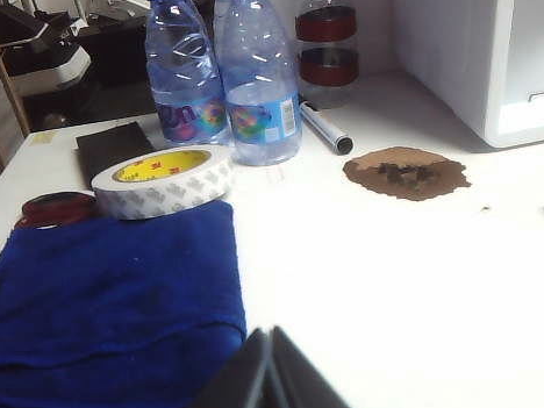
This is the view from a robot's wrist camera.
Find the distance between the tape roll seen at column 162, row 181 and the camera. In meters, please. Around 0.397 meters.
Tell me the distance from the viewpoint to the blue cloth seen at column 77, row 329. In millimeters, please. Around 299 millimeters.
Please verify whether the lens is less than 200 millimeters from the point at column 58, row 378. No.
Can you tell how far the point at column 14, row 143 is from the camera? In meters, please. Around 1.909 meters.
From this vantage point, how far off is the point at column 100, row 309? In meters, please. Around 0.311 meters.
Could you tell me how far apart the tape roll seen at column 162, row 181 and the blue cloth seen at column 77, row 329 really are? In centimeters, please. Around 13.5 centimeters.
